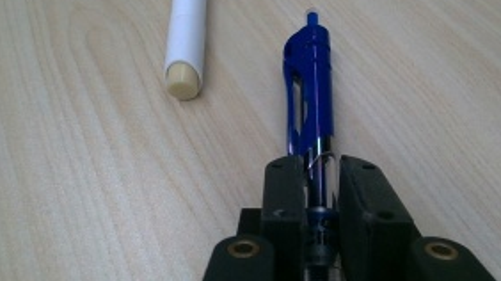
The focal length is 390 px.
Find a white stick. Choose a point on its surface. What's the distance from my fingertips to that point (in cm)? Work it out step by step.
Where the fingertips would meet: at (310, 180), depth: about 11.2 cm
White stick: at (190, 16), depth: about 13.7 cm
Ahead = object depth - fingertip depth = 13.7 - 11.2 = 2.5 cm
Right of the fingertips: about -4.1 cm
Down from the fingertips: about -5.7 cm
Distance = sqrt(ahead^2 + right^2 + down^2) = sqrt(2.5^2 + (-4.1)^2 + (-5.7)^2) = 7.5 cm
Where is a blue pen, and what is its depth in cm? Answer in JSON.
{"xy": [310, 96], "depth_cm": 10.2}
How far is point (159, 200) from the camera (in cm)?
11.7
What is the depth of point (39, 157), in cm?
12.5
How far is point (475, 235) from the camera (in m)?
0.11
